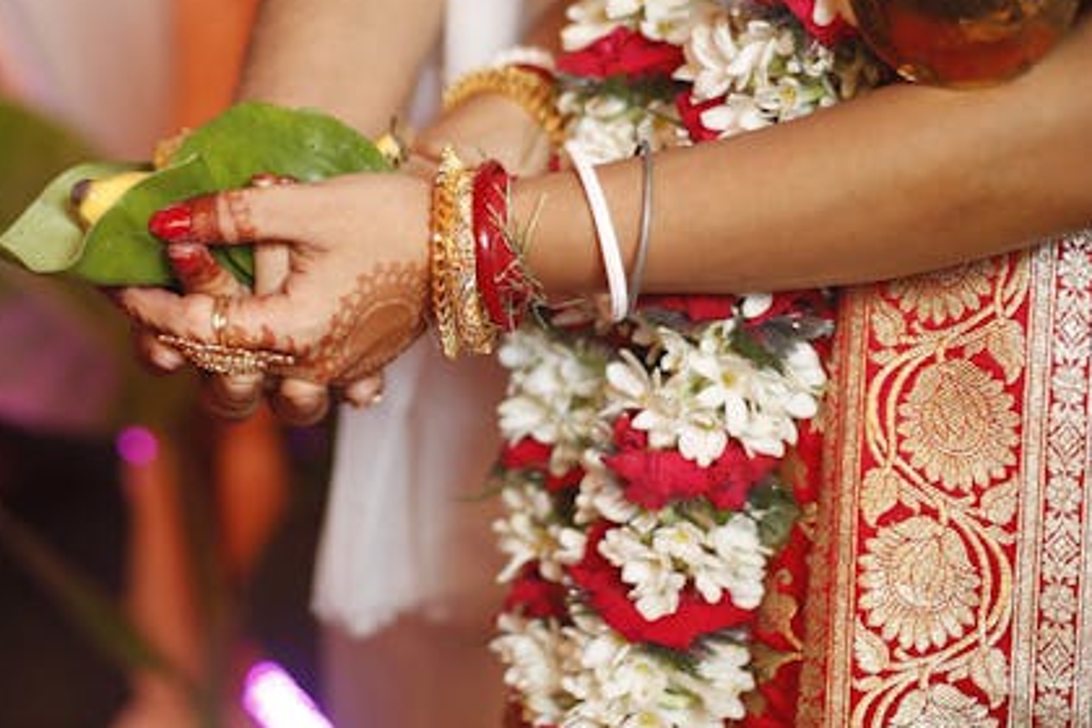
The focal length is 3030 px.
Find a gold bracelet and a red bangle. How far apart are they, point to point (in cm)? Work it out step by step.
Gold bracelet: pixel (456, 263), depth ≈ 89.0 cm
Red bangle: pixel (495, 250), depth ≈ 88.8 cm
Difference across the image ≈ 1.2 cm
Depth difference = 89.0 − 88.8 = 0.2 cm
Straight-line distance = √(difference across the image² + depth difference²) = √(1.2² + 0.2²) = 1.2 cm
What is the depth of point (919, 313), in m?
0.90
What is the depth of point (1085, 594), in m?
0.88
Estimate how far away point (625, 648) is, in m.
0.94
